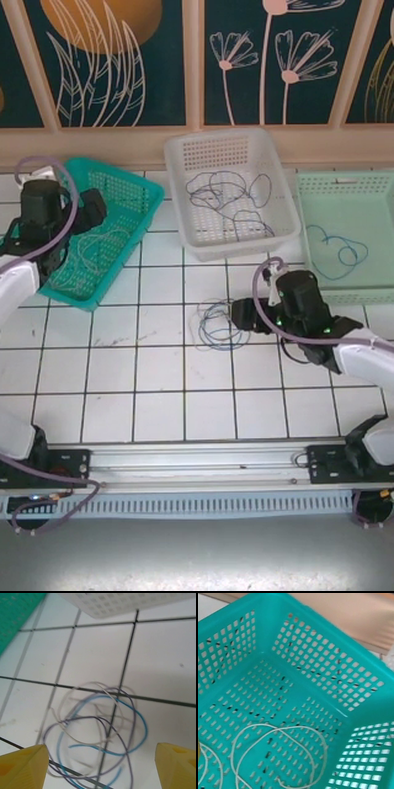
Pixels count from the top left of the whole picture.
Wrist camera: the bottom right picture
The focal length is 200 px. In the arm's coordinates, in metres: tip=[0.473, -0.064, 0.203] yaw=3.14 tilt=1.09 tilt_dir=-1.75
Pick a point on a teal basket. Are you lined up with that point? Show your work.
Teal basket: at (322, 662)
Where the gripper would land, going straight down: (247, 779)
Error right in the picture ≈ 0.085 m
Error up in the picture ≈ 0.153 m
Picture right, in the arm's axes = (cos(yaw), sin(yaw)) = (cos(3.14), sin(3.14)) = (-1.000, 0.002)
Picture up, in the arm's axes = (-sin(yaw), cos(yaw)) = (-0.002, -1.000)
Move = error right × picture right + error up × picture up = 0.085 × (-1.000, 0.002) + 0.153 × (-0.002, -1.000) = (-0.085, -0.153) m
Goal = tip + move = (0.473, -0.064) + (-0.085, -0.153) = (0.388, -0.217) m
Length of the move = √((-0.085)² + (-0.153)²) = 0.175 m
Lined up (within 0.02 m)? 0.175 ≥ 0.02, so no
